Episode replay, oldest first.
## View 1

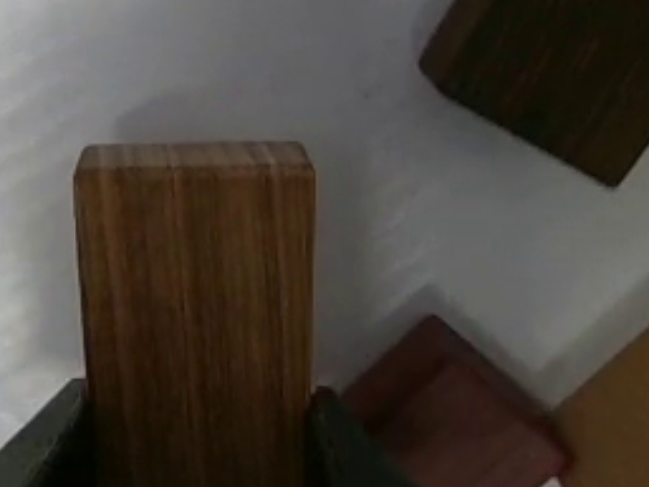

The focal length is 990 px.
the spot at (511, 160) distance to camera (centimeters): 14.6
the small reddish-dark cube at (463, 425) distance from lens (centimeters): 15.0
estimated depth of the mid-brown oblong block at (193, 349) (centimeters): 12.8
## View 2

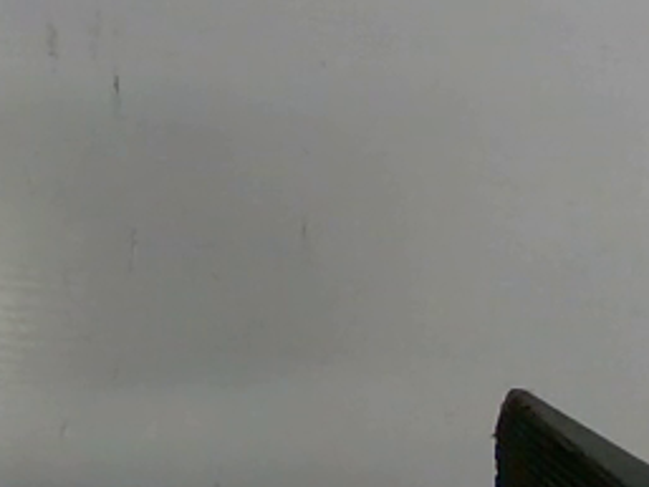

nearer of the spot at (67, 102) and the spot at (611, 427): spot at (67, 102)
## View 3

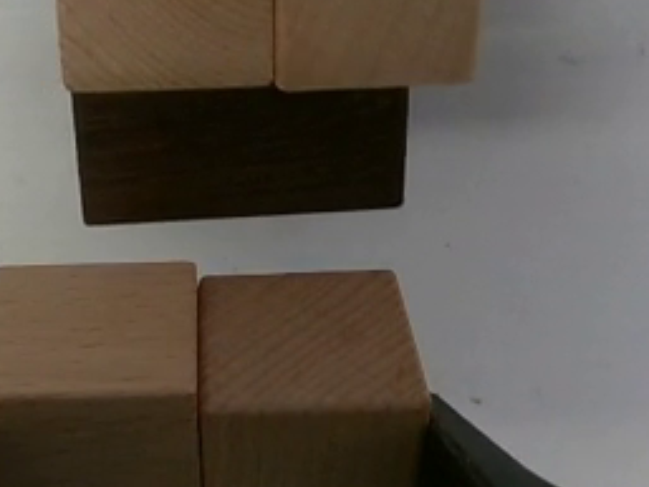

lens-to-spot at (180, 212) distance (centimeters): 17.7
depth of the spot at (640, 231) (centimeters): 24.7
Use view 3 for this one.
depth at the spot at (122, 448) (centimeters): 12.2
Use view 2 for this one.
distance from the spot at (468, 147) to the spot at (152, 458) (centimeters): 17.3
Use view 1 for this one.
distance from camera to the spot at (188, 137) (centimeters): 13.9
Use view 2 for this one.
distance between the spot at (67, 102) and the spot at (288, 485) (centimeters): 15.8
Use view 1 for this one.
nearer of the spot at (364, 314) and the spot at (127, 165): spot at (127, 165)
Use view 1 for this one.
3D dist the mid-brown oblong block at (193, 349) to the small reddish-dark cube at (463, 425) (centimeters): 4.6
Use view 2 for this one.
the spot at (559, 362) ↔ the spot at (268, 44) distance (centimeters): 16.8
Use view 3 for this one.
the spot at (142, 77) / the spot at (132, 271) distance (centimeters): 2.7
